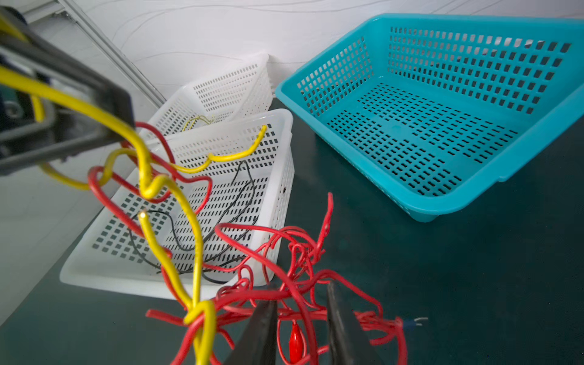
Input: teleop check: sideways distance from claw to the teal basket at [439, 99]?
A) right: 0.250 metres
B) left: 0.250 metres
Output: A
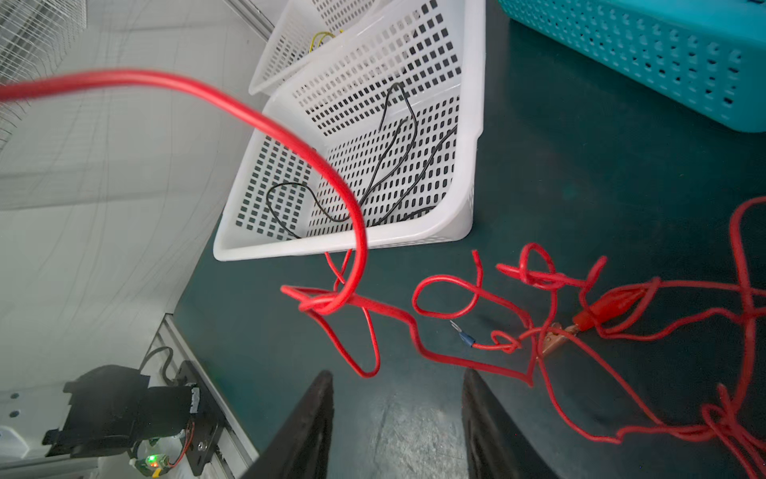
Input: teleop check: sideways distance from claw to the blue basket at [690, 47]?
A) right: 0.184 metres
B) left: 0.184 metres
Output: A
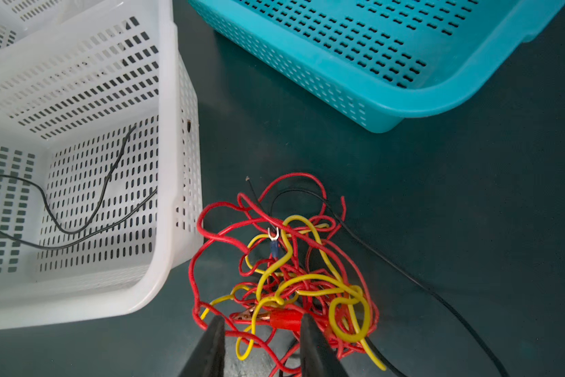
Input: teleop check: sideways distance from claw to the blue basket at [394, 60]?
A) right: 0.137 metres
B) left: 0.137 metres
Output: A
